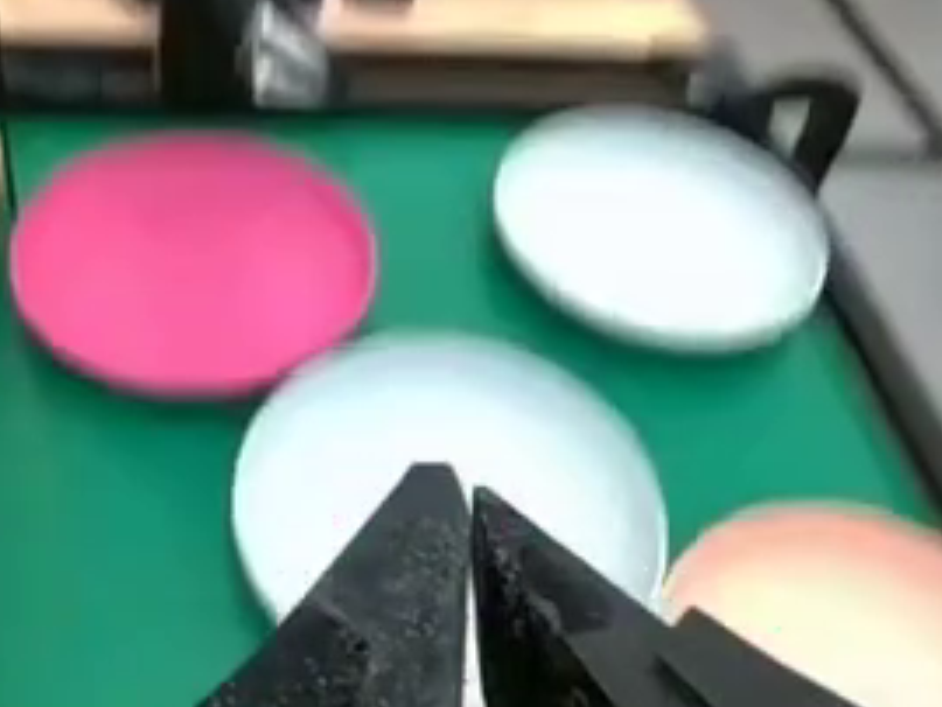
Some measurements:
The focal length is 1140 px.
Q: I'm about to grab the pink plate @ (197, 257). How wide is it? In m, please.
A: 0.188 m
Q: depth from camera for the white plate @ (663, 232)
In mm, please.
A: 669 mm
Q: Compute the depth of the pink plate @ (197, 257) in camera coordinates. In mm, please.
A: 621 mm
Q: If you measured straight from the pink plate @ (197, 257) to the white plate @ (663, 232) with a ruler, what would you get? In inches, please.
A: 10.8 in
